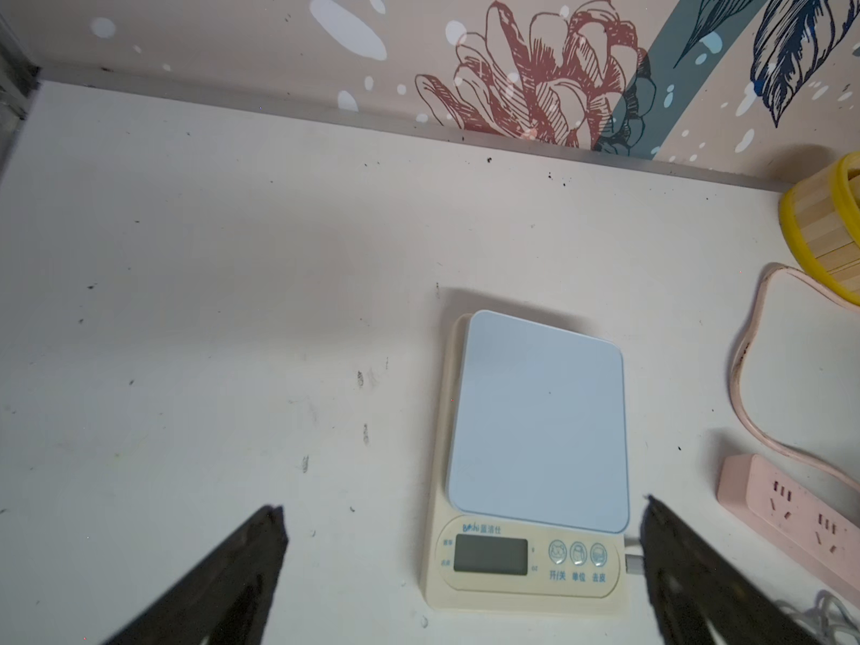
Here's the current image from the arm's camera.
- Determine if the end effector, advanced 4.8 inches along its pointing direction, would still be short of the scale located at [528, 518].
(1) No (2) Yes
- 1
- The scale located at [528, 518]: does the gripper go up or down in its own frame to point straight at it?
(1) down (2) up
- 1
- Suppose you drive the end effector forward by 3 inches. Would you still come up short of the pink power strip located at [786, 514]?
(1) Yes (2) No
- 1
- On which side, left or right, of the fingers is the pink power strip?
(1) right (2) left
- 1
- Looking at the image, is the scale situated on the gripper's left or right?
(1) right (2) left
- 1
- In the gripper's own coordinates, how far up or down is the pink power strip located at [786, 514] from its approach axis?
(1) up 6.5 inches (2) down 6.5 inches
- 2
